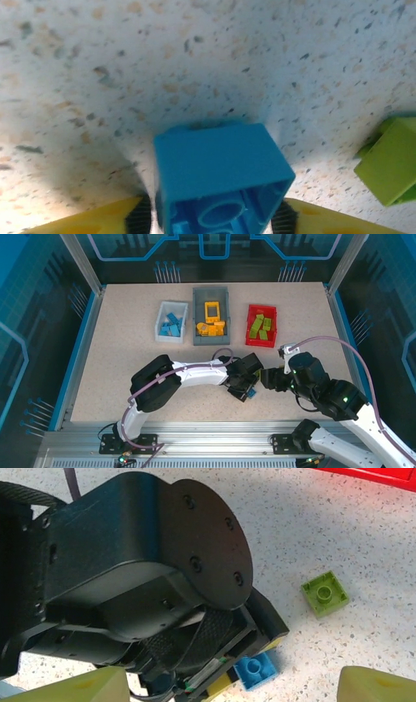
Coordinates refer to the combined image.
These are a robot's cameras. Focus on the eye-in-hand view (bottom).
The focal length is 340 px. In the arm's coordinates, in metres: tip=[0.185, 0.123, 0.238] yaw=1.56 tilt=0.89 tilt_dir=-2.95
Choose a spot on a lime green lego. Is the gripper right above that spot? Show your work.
Lime green lego: pixel (325, 593)
Going straight down, the gripper lands at: (293, 695)
Error right in the picture ≈ 0.038 m
Error up in the picture ≈ 0.086 m
Picture right, in the arm's axes = (cos(yaw), sin(yaw)) = (cos(1.56), sin(1.56)) = (0.011, 1.000)
Picture up, in the arm's axes = (-sin(yaw), cos(yaw)) = (-1.000, 0.011)
Move = error right × picture right + error up × picture up = 0.038 × (0.011, 1.000) + 0.086 × (-1.000, 0.011) = (-0.086, 0.039) m
Target = tip + move = (0.185, 0.123) + (-0.086, 0.039) = (0.099, 0.162) m
Distance to move = √((-0.086)² + 0.039²) = 0.094 m
Lined up (within 0.02 m)? 0.094 ≥ 0.02, so no
